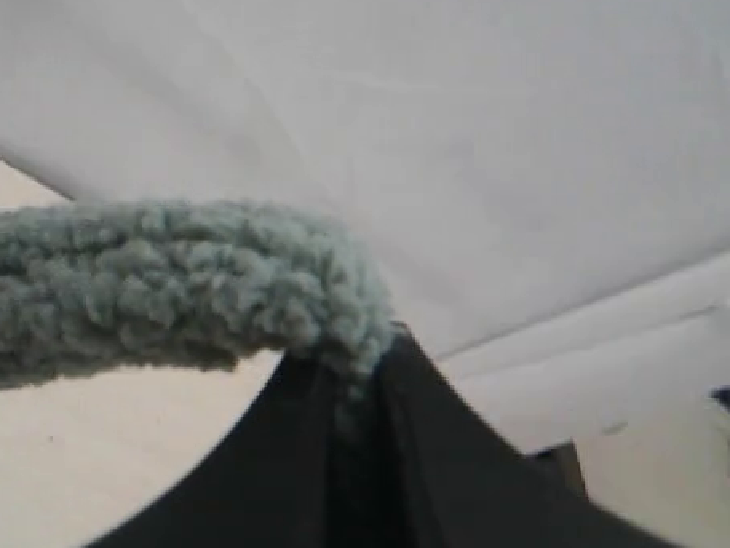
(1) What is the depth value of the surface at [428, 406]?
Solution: 3.6 in
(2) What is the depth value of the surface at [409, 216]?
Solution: 21.9 in
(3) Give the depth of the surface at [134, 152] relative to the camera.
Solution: 19.8 in
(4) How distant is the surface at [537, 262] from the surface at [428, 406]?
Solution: 20.6 in
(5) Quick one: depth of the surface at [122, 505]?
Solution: 17.8 in
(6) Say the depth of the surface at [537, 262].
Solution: 23.6 in
